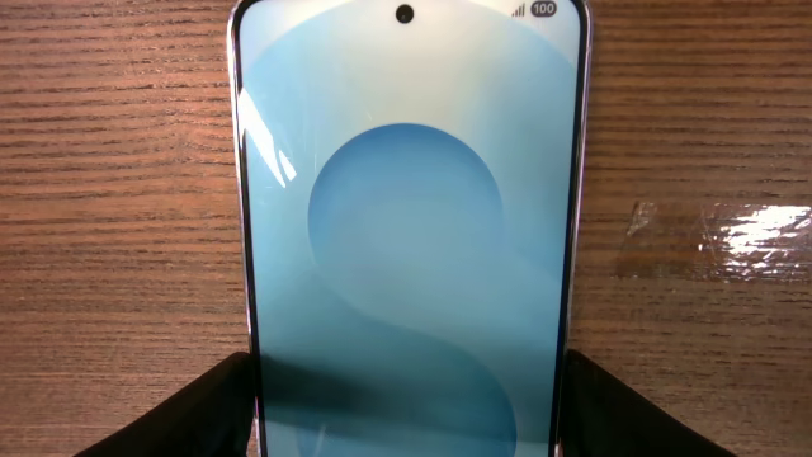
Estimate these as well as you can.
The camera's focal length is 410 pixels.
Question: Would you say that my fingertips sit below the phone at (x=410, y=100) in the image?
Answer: Yes.

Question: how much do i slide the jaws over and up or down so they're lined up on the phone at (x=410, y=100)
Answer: Right by 0.2 centimetres / up by 5.9 centimetres.

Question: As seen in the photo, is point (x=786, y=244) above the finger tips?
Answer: Yes.

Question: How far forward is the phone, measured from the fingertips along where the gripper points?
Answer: About 1.2 centimetres.

